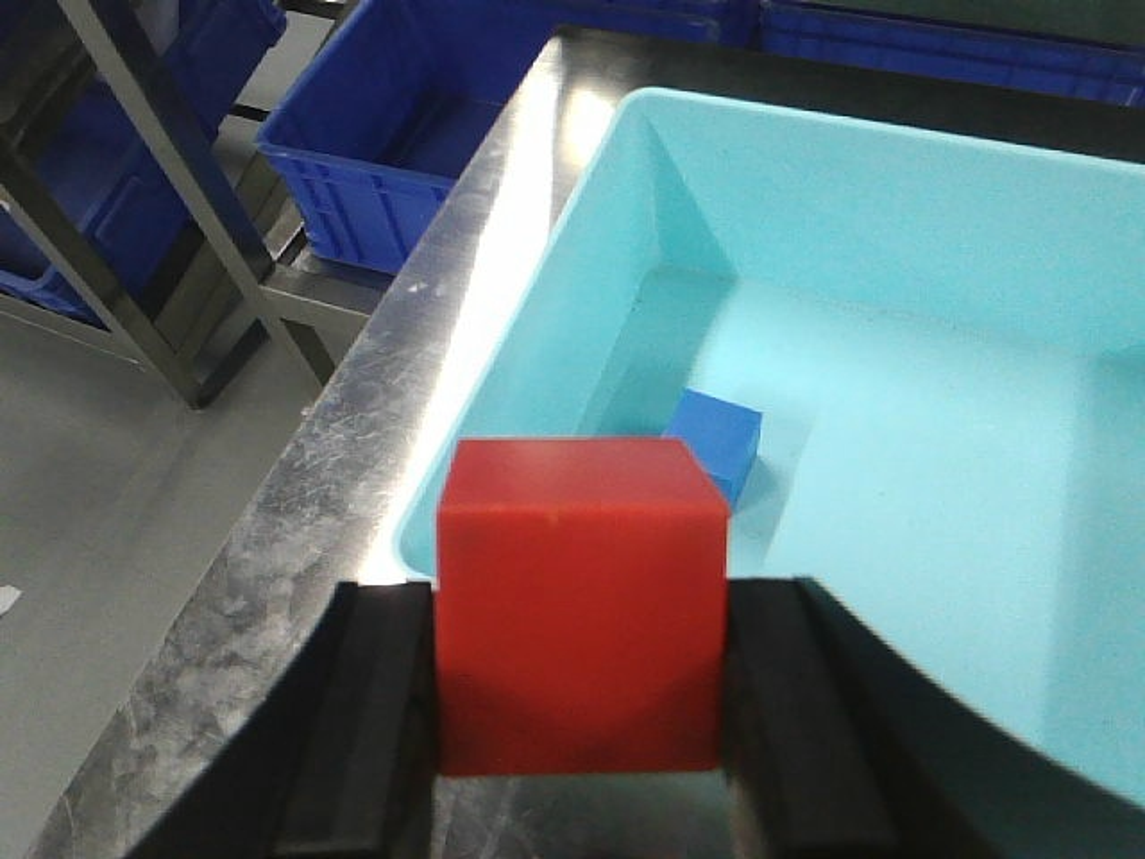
**Question:** Check whether the red cube seen at column 582, row 611 measures more than 65 millimeters from side to side. Return JSON.
**Answer:** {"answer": false}

**Question:** Which sits in front relative to the camera, the small blue cube seen at column 716, row 439 or the red cube seen at column 582, row 611? Return JSON.
**Answer:** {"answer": "red cube"}

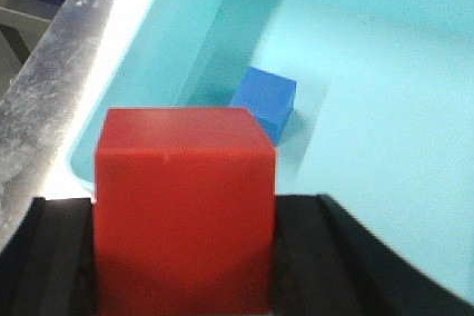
**Question:** Which sits in front relative to the camera, the small blue cube seen at column 266, row 100 or the red cube seen at column 185, row 208? Return JSON.
**Answer:** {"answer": "red cube"}

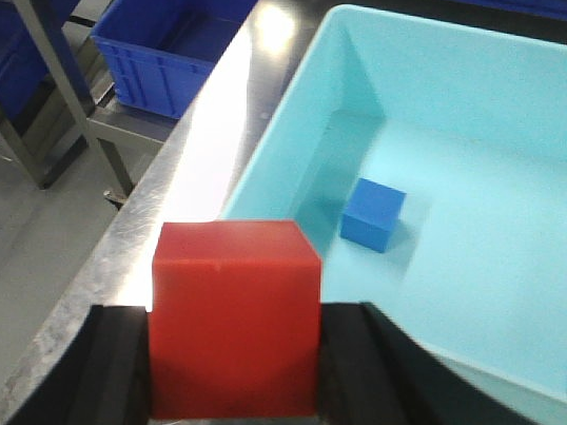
**Question:** Which sits in front relative to the camera, the table or the steel posts? Return JSON.
**Answer:** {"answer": "table"}

